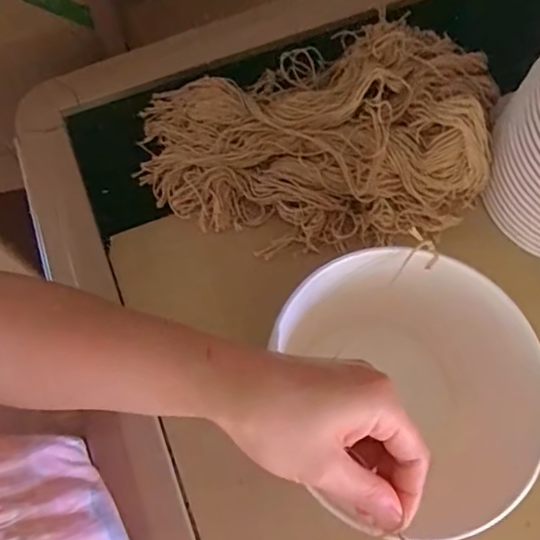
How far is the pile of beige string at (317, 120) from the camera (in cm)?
48.4
